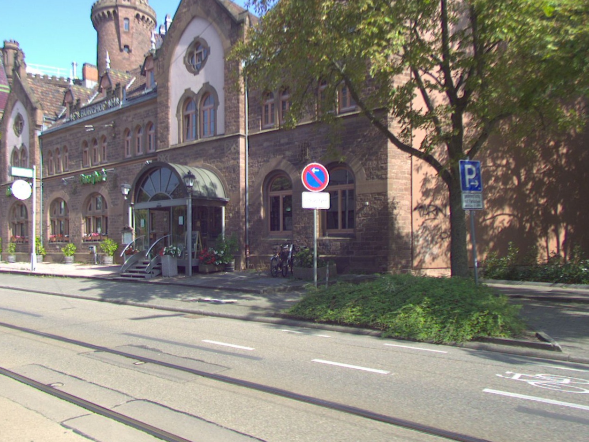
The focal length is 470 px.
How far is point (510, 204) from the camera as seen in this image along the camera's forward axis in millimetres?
17944

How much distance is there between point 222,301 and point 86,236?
653 inches

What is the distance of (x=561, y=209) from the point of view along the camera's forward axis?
1936 cm

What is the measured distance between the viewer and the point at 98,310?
1110 cm

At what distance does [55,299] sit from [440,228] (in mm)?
12768

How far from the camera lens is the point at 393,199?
15418 millimetres

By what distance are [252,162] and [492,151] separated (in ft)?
28.3

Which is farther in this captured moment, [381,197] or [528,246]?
[528,246]

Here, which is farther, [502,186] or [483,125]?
[502,186]

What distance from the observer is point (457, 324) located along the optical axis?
7813 millimetres

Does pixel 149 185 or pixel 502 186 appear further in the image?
pixel 149 185

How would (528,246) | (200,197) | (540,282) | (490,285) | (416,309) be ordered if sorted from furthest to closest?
(528,246)
(200,197)
(540,282)
(490,285)
(416,309)

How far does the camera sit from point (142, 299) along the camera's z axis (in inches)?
503

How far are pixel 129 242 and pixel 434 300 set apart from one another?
45.6ft

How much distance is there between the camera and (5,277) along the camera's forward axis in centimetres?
2178

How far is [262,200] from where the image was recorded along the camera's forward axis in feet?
59.7

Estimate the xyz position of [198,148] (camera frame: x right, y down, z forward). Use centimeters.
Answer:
(-408, -300, 1960)

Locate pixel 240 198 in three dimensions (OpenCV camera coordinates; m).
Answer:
(-2.14, -0.84, 18.29)

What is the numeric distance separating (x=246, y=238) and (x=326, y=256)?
360cm

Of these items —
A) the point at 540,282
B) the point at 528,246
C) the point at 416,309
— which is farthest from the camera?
the point at 528,246

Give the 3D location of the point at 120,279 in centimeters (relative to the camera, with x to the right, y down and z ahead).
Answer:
(-639, 210, 1650)

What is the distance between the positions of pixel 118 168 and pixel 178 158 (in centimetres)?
512

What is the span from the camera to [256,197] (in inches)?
719
